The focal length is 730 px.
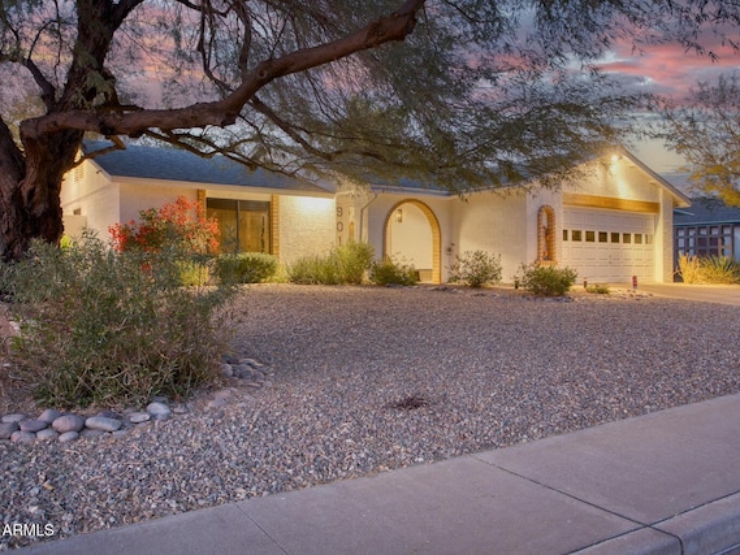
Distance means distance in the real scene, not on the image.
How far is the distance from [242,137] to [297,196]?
663 centimetres

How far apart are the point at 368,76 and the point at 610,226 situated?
593 inches

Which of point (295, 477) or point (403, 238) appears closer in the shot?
point (295, 477)

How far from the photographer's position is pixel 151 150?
2127 cm

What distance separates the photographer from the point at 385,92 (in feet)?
35.4

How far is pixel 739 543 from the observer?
13.8ft

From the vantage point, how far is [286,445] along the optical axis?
5303mm

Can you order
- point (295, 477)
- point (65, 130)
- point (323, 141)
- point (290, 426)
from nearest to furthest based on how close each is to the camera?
point (295, 477) → point (290, 426) → point (65, 130) → point (323, 141)

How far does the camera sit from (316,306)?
12353mm

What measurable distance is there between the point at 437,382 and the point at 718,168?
18753mm

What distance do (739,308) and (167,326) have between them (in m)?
12.4

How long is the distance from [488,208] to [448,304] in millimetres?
9502

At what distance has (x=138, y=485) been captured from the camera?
4514 millimetres

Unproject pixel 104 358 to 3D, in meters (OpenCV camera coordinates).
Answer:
(-2.25, 0.68, 6.20)

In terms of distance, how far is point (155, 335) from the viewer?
20.7ft

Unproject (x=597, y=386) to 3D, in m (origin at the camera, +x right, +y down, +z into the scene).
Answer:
(2.31, 1.11, 7.38)

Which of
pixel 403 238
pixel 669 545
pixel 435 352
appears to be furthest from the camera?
pixel 403 238

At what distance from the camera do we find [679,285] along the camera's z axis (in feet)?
75.2

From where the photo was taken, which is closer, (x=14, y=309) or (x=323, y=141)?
(x=14, y=309)

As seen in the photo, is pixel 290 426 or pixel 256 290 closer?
pixel 290 426

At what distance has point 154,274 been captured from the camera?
257 inches

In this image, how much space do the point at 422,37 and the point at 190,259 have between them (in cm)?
516

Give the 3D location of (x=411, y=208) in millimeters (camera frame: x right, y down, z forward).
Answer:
(1539, -2547, 26924)
